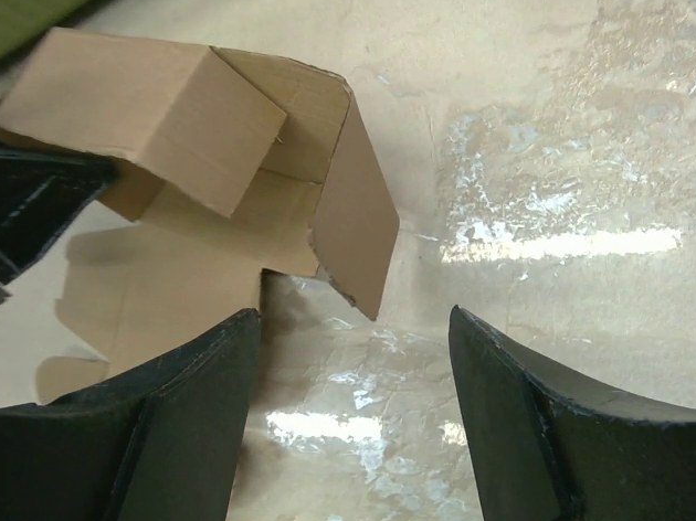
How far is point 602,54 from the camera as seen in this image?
0.219m

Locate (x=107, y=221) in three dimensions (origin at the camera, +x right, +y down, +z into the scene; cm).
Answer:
(-17.5, -2.8, 31.7)

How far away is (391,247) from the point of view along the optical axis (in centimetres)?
23.1

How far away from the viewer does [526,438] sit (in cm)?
8.0

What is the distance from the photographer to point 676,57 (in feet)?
0.681

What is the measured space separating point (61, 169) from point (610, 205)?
0.921 ft

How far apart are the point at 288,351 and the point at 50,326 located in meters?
0.200

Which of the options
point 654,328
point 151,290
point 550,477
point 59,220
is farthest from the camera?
point 151,290

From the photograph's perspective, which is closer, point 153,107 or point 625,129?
point 153,107

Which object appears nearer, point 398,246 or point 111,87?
point 111,87

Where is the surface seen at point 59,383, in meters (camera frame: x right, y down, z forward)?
(-0.207, 0.088, 0.310)

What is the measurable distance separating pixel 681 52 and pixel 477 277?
14.6cm

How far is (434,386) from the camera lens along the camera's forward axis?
22.9 centimetres

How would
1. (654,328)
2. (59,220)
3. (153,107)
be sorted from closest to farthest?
(153,107), (654,328), (59,220)

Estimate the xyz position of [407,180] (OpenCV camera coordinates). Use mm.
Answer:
(33, -45, 246)

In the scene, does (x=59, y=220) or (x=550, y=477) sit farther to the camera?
(x=59, y=220)

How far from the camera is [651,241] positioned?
203 mm

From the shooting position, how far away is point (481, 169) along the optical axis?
0.233m

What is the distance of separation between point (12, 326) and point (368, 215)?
0.318 metres

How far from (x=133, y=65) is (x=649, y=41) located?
0.795 ft

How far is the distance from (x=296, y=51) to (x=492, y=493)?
270 mm

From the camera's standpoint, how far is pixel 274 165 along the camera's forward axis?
0.823 ft

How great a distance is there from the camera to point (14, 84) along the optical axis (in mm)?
208
